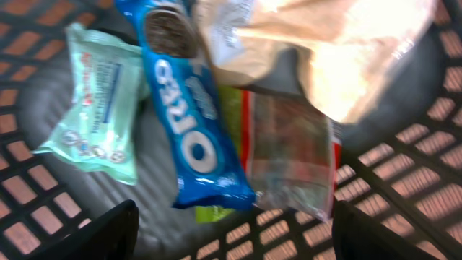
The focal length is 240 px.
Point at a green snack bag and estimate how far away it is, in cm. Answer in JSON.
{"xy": [89, 141], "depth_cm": 19.8}
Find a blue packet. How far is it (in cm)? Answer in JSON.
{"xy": [212, 180], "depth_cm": 16.4}
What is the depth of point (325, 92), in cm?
18.4
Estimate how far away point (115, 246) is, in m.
0.08
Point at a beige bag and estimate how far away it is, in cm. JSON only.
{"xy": [358, 33], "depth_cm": 15.9}
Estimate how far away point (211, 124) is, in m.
0.17
